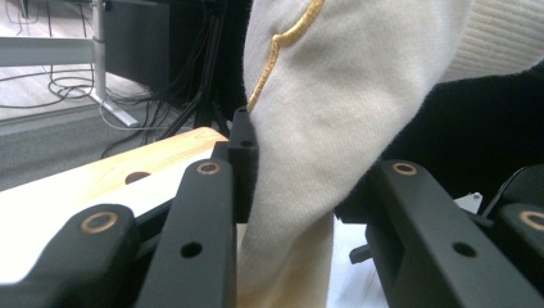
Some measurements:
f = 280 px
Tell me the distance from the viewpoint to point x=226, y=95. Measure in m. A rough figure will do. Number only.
1.74
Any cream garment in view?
Yes.
